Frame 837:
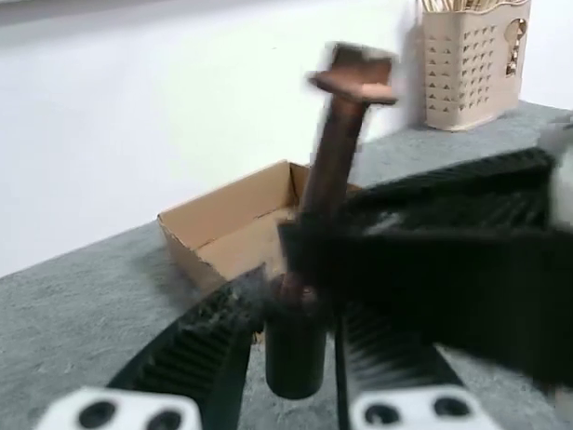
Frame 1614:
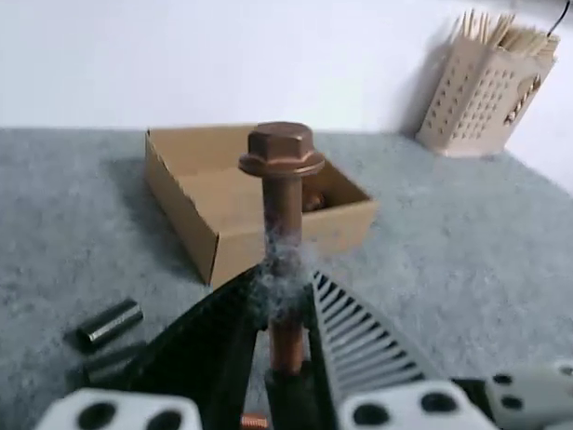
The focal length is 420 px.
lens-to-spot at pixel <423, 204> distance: 49 cm
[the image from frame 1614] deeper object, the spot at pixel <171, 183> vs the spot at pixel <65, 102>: the spot at pixel <65, 102>
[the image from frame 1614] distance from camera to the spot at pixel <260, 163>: 11 cm
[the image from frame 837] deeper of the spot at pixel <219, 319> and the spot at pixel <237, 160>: the spot at pixel <237, 160>
